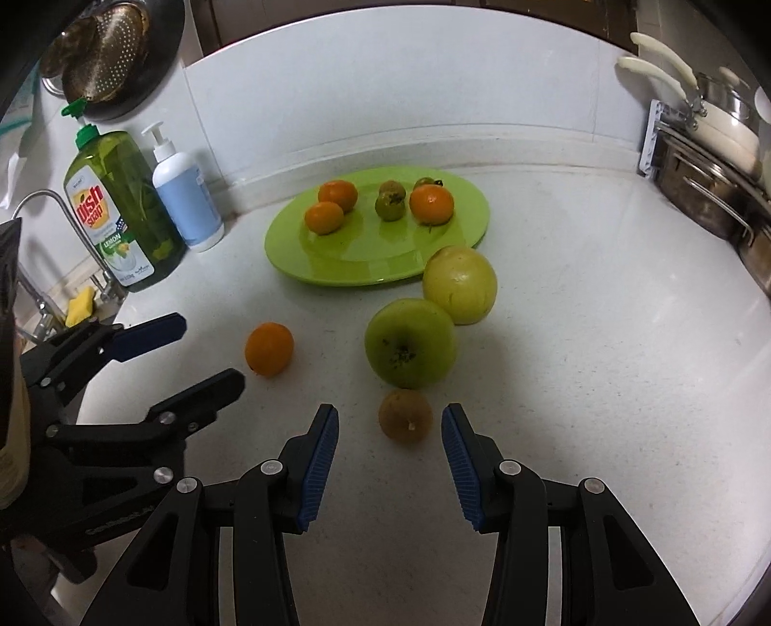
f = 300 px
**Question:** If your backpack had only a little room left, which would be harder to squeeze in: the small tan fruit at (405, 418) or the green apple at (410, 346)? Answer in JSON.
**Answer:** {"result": "the green apple"}

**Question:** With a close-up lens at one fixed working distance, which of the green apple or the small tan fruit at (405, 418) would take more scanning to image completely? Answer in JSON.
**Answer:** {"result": "the green apple"}

